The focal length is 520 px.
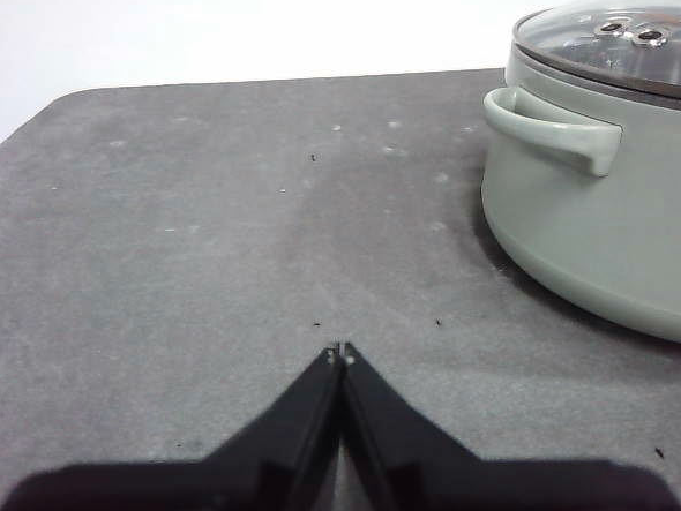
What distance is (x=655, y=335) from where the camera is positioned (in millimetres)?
276

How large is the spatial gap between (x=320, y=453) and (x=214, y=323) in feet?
0.77

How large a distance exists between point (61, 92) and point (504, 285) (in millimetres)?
690

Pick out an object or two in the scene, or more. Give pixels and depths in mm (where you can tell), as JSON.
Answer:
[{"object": "glass lid", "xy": [620, 40]}, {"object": "sage-green steamer", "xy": [591, 225], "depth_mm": 263}]

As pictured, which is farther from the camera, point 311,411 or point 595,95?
point 595,95

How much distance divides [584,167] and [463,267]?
0.12 m

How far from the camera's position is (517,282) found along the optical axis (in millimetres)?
342

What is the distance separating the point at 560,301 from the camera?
32.3 cm

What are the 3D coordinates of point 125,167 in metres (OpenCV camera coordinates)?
(-0.211, -0.086, 0.516)

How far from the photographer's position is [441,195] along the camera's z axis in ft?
1.47

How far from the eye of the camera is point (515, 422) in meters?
0.25

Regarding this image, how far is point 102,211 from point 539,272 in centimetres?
34.6

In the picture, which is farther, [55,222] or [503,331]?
[55,222]

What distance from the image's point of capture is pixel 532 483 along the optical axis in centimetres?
5.4

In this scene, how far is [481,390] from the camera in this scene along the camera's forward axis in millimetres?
268

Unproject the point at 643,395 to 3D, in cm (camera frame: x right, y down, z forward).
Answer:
(15.0, 6.9, 26.1)

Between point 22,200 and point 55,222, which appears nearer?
point 55,222

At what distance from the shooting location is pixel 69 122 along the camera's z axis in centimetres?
63.2
